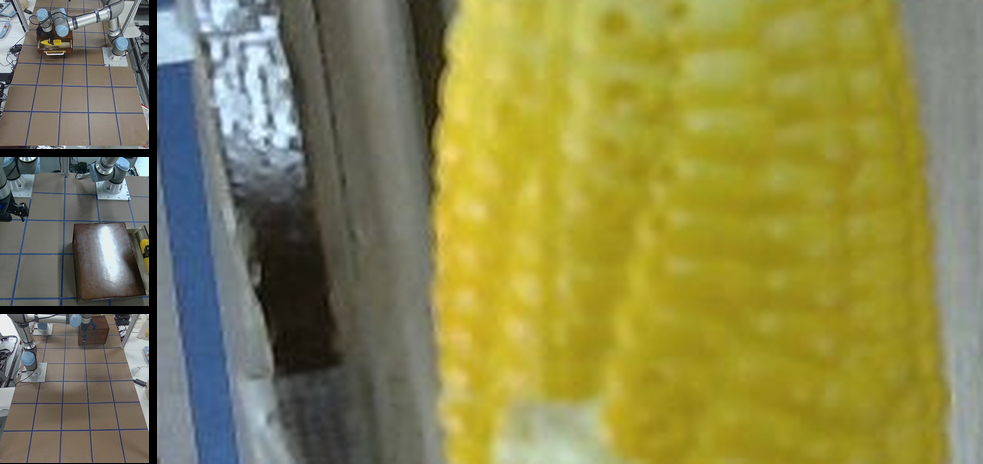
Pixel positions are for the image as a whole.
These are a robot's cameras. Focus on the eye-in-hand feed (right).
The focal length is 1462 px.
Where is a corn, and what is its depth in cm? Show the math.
Pixel: (685, 345)
Opposite edges: (432, 237), (926, 211)
Span in pixels = sqrt((926 - 432)^2 + (237 - 211)^2) = 495 px
Physical span: about 4.0 cm
Depth = focal length * physical span / span in pixels = 1462 * 4.0 / 495 = 11.8 cm
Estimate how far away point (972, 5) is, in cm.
23.5
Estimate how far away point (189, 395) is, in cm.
36.9
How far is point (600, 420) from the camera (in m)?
0.112
